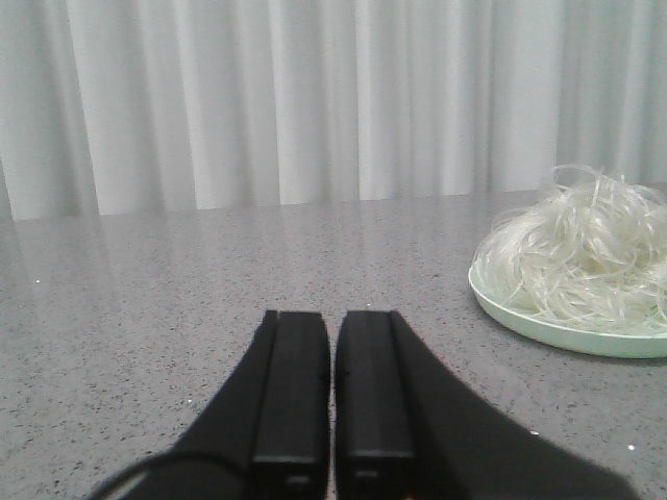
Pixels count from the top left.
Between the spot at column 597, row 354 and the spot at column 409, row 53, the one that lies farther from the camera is the spot at column 409, row 53.
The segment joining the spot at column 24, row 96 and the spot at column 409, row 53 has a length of 57.3 centimetres.
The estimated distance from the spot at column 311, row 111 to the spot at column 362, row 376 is 71.9 centimetres.
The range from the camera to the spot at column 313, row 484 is 7.2 centimetres.
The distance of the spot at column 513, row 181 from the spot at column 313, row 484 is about 79.9 centimetres.
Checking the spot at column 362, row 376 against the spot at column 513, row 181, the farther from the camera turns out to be the spot at column 513, row 181.
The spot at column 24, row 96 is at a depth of 76.3 centimetres.
